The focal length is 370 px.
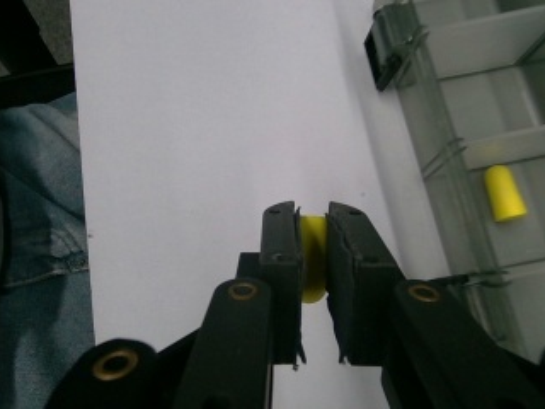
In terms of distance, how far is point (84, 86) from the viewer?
19.3 centimetres

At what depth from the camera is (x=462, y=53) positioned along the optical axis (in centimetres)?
16.4

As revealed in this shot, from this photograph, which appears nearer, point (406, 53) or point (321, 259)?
point (321, 259)

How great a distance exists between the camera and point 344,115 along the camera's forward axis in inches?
7.21

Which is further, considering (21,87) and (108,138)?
(21,87)

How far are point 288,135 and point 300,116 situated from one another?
0.012 m

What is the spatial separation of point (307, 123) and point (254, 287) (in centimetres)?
13.0

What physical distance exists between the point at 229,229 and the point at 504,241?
12.4 centimetres

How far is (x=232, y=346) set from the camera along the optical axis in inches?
2.08

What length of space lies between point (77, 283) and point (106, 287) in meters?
0.114

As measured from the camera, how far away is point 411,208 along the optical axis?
0.171m

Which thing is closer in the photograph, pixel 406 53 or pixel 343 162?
pixel 406 53

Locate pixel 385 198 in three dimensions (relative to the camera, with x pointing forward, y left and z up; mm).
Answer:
(172, -53, 3)

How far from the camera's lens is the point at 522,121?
0.580ft

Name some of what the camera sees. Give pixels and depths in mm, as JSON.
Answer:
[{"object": "small yellow cylindrical foam plug", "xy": [314, 256], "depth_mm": 88}]

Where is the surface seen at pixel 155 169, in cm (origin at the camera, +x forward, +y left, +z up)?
(18.1, 5.7, 1.7)

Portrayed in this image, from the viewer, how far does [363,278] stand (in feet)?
0.222

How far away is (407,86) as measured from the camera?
164 millimetres
